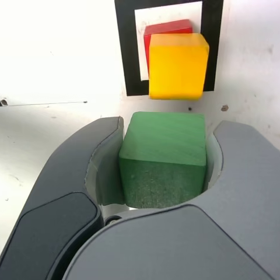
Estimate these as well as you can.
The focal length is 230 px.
Prompt: Is the point at (156, 43) nearer to the point the photo was taken from than the point at (169, 11)?
Response: yep

Prompt: Estimate the distance between the camera and the point at (248, 263). Give it in centimeters. Tell me briefly.
Response: About 5 cm.

Prompt: I want the depth gap: how far behind the point at (77, 236) is the point at (31, 11), in centimeters? Answer in a sentence.
Response: It's 16 cm deeper.

Prompt: Tell me how far into the scene the point at (143, 92) sits, measured from the camera. Give it in centimeters. Answer in a sentence.
Response: The depth is 27 cm.

Prompt: Can you tell how far the point at (55, 158) is from the camera, in centimeters? Tell me briefly.
Response: Close to 9 cm.

